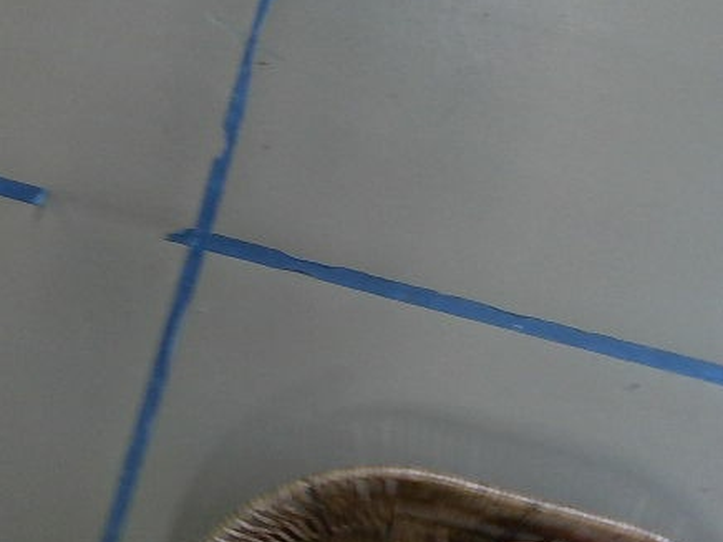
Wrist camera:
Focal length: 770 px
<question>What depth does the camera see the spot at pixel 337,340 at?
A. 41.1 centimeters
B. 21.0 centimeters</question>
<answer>A.</answer>
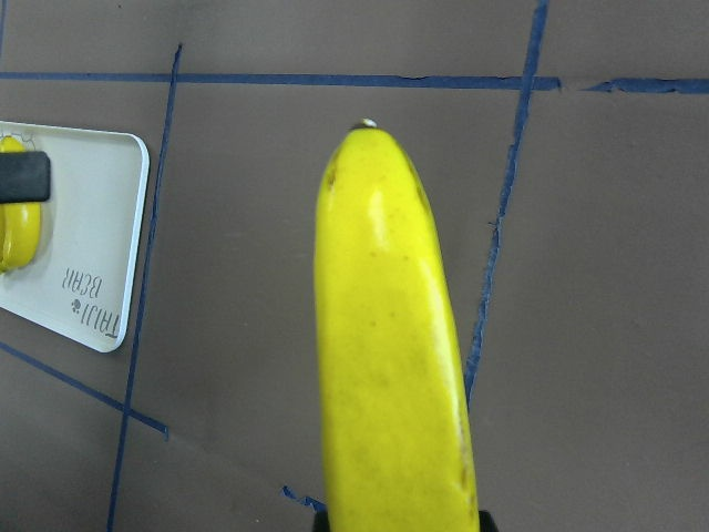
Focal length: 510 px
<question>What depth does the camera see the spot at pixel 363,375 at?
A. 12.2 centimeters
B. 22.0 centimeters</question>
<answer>A.</answer>
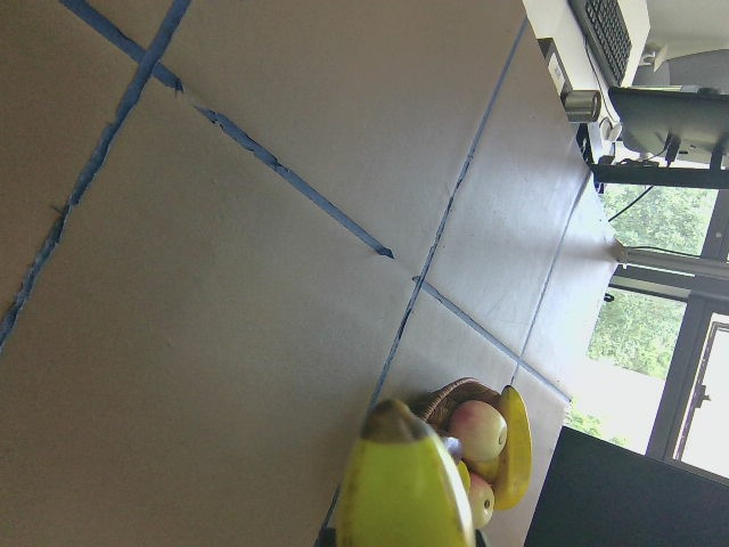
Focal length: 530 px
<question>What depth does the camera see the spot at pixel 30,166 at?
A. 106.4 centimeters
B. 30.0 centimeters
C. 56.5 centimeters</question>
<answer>B.</answer>
